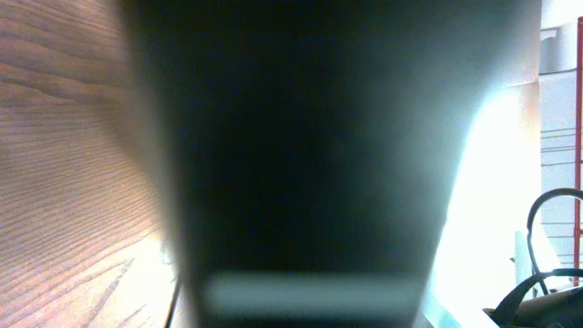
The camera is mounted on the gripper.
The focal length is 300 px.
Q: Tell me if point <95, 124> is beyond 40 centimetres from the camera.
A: No.
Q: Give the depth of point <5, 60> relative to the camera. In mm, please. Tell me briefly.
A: From where the picture was taken, point <5, 60> is about 237 millimetres away.
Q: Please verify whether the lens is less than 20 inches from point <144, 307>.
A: Yes.
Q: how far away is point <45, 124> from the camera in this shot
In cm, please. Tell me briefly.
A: From where the picture was taken, point <45, 124> is about 26.2 centimetres away.
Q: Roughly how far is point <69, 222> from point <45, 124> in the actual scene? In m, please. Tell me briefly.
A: The distance of point <69, 222> from point <45, 124> is about 0.092 metres.
